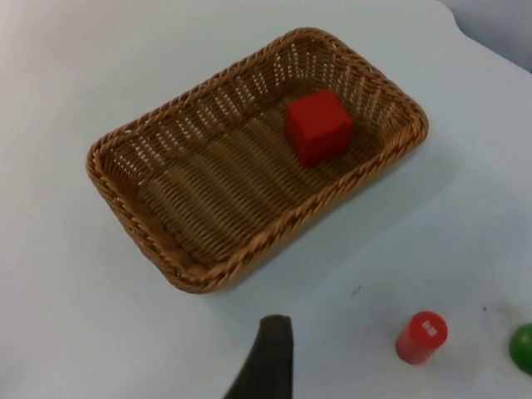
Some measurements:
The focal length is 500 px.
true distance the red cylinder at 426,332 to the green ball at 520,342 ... 8.9 centimetres
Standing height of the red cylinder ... 6.3 centimetres
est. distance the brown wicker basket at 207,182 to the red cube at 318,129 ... 12.9 centimetres
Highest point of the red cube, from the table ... 6.8 centimetres
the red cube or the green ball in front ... the green ball
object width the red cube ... 7.0 centimetres
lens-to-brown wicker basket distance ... 53.1 centimetres
